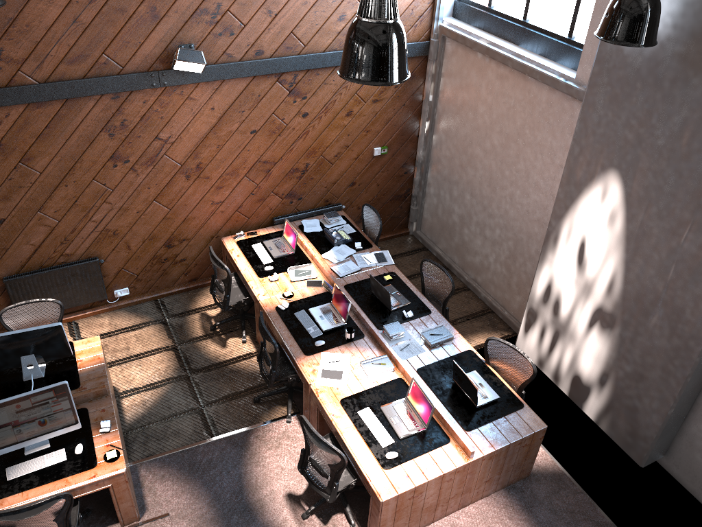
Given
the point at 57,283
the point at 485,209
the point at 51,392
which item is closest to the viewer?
the point at 51,392

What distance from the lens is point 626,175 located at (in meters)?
5.26

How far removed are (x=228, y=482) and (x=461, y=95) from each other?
519cm

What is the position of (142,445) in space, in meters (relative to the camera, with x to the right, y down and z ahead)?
(-2.06, 1.80, 6.01)

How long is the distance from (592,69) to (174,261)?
524cm

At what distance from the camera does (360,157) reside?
819cm

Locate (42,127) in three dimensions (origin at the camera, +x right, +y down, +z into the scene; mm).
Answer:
(-3113, -1365, 6128)

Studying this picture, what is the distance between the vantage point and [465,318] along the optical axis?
782cm

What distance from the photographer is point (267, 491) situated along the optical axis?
5.65 meters

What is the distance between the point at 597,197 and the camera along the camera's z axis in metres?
5.60

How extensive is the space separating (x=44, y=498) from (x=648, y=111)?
5470 millimetres

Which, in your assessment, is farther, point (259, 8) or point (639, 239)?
point (259, 8)

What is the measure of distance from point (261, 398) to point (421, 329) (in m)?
1.88

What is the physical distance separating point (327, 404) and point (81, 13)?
14.2 feet

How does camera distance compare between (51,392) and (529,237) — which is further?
(529,237)

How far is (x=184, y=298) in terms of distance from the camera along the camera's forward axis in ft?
25.8

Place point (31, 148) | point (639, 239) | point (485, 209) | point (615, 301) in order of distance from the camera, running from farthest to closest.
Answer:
point (485, 209), point (31, 148), point (615, 301), point (639, 239)

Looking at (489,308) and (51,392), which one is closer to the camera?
(51,392)

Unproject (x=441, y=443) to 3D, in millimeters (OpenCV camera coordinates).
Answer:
(789, 1563, 5279)

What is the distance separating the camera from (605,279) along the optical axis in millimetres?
5748

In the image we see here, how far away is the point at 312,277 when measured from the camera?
7.11 metres

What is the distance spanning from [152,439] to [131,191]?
9.09 feet

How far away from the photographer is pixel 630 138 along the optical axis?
5.14 metres
